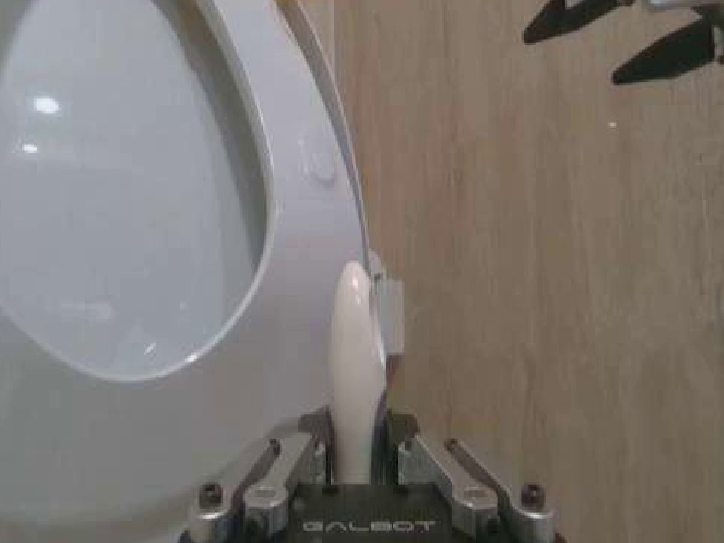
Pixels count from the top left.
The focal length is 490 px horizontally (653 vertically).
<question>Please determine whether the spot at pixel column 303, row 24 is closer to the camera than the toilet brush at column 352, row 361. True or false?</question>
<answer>false</answer>
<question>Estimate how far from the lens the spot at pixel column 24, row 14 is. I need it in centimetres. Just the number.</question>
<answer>33.6</answer>
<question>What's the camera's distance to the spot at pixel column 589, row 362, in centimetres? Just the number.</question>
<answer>58.9</answer>
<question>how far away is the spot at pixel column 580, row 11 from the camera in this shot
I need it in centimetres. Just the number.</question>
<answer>28.9</answer>
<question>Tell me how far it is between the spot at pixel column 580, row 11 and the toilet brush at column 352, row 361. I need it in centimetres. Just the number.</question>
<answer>22.3</answer>
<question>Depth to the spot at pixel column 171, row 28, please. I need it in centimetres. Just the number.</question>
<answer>41.7</answer>
